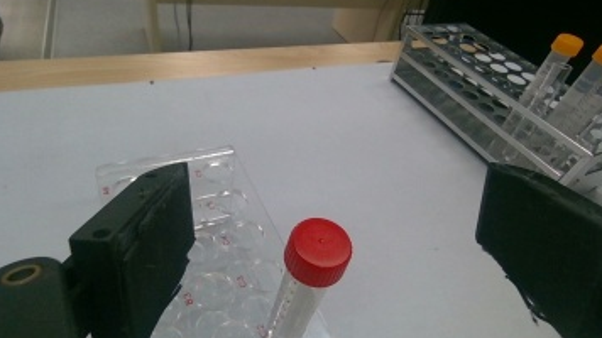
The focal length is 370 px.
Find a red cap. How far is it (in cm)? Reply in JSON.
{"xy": [318, 249], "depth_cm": 11.6}
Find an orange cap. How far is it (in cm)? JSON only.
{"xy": [567, 44], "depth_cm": 31.2}
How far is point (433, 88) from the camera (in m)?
0.432
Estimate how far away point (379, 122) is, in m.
0.408
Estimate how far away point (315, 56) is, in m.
0.542
